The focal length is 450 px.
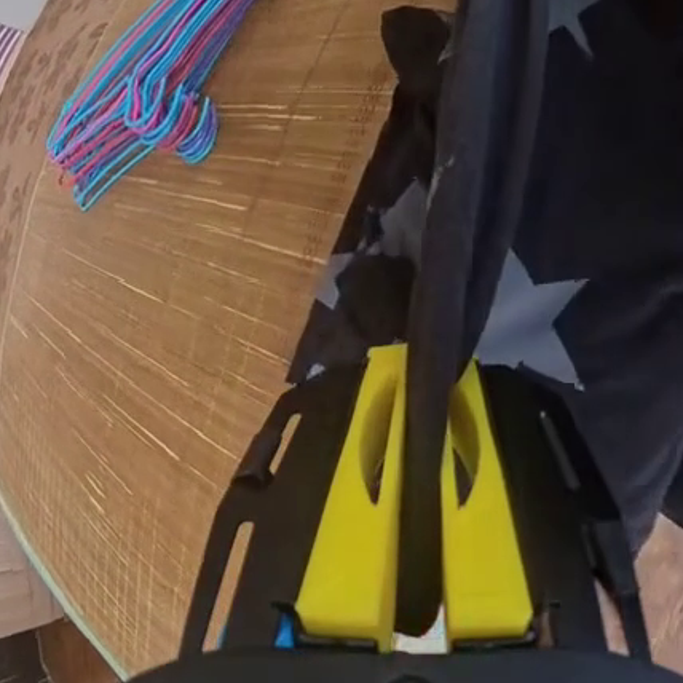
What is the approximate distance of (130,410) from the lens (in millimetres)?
566

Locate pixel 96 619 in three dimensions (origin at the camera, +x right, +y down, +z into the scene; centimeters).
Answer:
(-43.5, 45.7, 62.9)

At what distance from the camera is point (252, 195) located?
46.9 centimetres

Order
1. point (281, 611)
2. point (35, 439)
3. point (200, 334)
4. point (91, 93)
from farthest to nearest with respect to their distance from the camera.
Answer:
point (35, 439)
point (91, 93)
point (200, 334)
point (281, 611)

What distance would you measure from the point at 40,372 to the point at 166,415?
43.0 cm

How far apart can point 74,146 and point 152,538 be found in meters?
0.551

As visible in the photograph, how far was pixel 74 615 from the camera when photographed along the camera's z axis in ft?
2.208

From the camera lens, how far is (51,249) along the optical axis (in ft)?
2.532

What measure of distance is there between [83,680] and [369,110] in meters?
2.920

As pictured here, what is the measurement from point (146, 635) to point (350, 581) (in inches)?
26.64

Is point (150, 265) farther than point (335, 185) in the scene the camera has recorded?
Yes

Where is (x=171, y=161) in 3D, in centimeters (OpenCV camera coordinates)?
(-23.5, -23.7, 56.8)

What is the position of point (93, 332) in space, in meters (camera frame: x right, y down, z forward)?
(-0.377, -0.013, 0.639)

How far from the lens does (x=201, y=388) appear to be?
486 mm

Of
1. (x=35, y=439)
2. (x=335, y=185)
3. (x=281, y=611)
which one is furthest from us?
(x=35, y=439)

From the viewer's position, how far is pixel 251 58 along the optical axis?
0.513m

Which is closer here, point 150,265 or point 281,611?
point 281,611

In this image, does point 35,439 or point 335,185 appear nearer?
point 335,185

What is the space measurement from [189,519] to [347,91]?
0.490m

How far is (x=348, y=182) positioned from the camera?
15.83 inches

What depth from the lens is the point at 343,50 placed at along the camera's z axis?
42.9 cm

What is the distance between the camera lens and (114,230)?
24.85 inches

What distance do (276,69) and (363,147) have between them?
0.191 m
